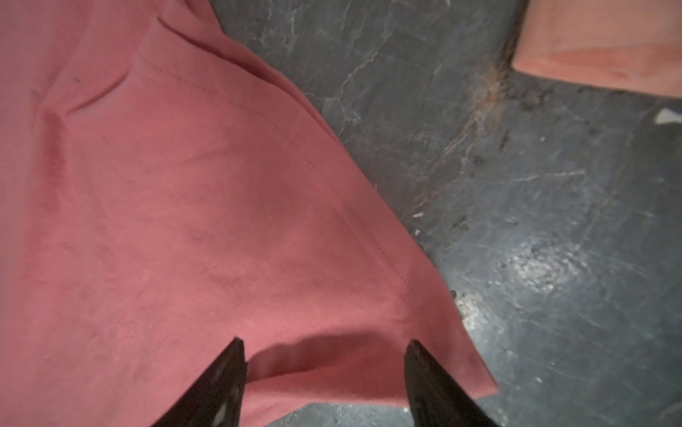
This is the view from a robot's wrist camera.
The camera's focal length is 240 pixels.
1. What is the forward (approach-axis) distance from the jaw tips to the fabric at x=197, y=223 in inches?
Around 2.3 inches to go.
2. Would you say the fabric at x=197, y=223 is left or right of the gripper?
It's left for the fabric at x=197, y=223.
